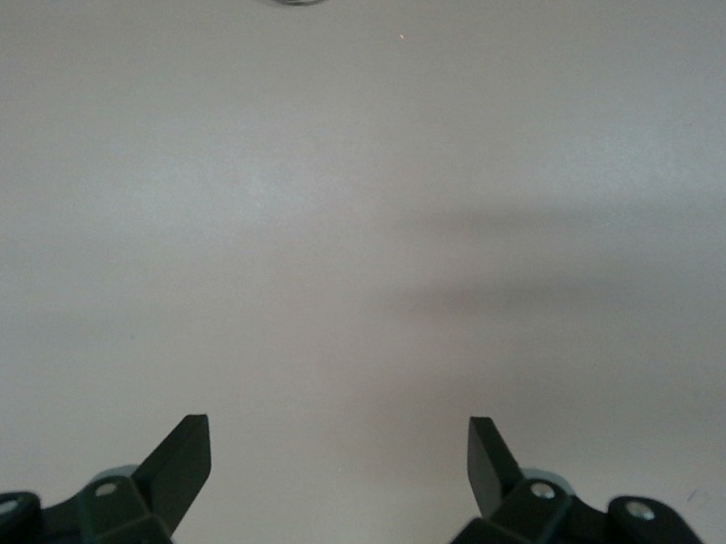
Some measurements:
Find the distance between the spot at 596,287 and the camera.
54.6 cm
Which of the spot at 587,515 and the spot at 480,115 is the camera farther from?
The spot at 480,115
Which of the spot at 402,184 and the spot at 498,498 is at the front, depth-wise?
The spot at 498,498
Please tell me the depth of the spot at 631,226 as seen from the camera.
53.3 cm
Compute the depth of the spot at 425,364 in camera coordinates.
57.2 cm
